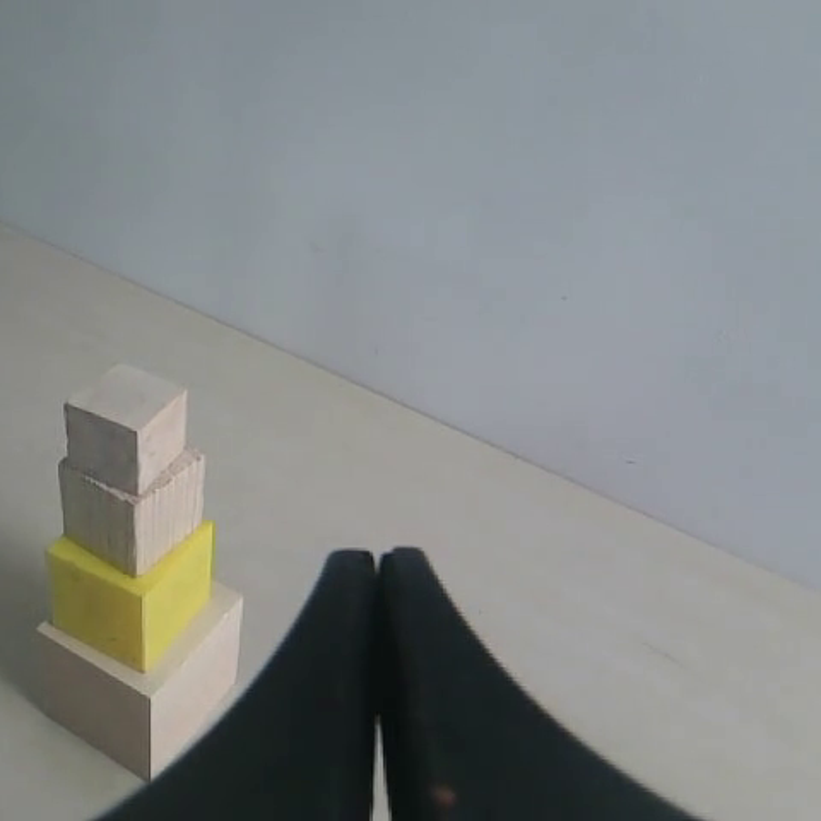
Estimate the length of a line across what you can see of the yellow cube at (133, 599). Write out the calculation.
Actual span ≈ 8.3 cm
Endpoints: (52, 606), (209, 594)
Span in the image = √((209 − 52)² + (606 − 594)²) = 157 px
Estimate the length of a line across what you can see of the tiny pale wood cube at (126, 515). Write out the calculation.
Actual span ≈ 6.7 cm
Endpoints: (64, 520), (202, 509)
Span in the image = √((202 − 64)² + (520 − 509)²) = 138 px
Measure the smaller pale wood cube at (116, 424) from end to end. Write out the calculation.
Actual span ≈ 6.0 cm
Endpoints: (65, 405), (182, 450)
Span in the image = √((182 − 65)² + (450 − 405)²) = 125 px
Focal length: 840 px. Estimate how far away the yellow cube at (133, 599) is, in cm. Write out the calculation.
Distance = focal length × actual span ÷ span in the image = 840 × 8.3 ÷ 157 = 44.4 cm
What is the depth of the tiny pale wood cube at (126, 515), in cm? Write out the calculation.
Distance = focal length × actual span ÷ span in the image = 840 × 6.7 ÷ 138 = 40.8 cm
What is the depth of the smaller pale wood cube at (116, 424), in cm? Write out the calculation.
Distance = focal length × actual span ÷ span in the image = 840 × 6.0 ÷ 125 = 40.3 cm
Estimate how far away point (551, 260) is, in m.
0.670
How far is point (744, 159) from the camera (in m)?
0.568
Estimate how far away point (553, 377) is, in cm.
71.5
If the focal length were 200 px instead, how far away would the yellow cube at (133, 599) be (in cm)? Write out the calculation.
Distance = focal length × actual span ÷ span in the image = 200 × 8.3 ÷ 157 = 10.6 cm
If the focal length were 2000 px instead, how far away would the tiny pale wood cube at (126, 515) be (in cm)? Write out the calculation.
Distance = focal length × actual span ÷ span in the image = 2000 × 6.7 ÷ 138 = 97.1 cm
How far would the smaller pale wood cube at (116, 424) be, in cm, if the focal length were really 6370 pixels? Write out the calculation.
Distance = focal length × actual span ÷ span in the image = 6370 × 6.0 ÷ 125 = 305.8 cm
